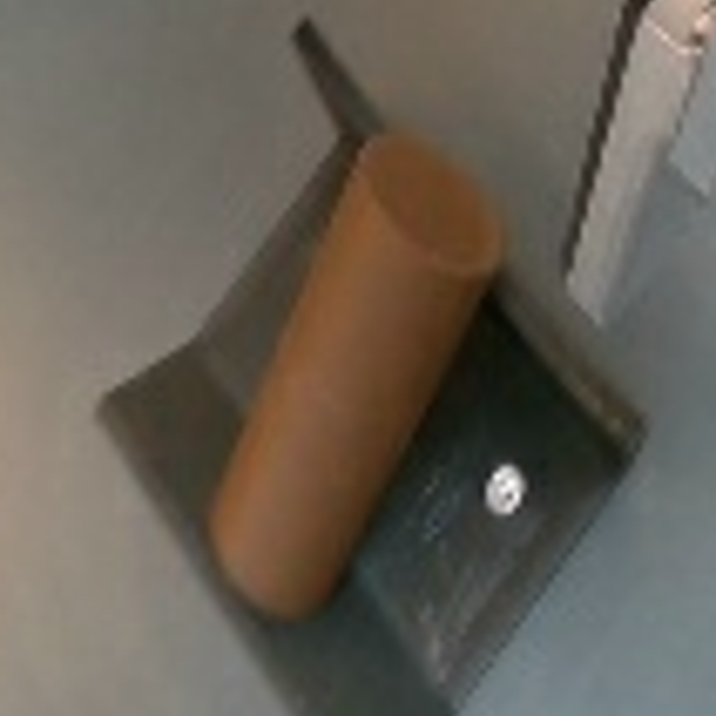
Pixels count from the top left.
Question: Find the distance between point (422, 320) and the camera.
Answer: 254 millimetres

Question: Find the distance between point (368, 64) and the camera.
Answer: 355 millimetres

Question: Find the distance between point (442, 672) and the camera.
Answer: 321 millimetres

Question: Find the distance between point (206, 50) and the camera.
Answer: 366 millimetres

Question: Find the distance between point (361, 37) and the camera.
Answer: 356 millimetres

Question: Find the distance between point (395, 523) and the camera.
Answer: 328 millimetres

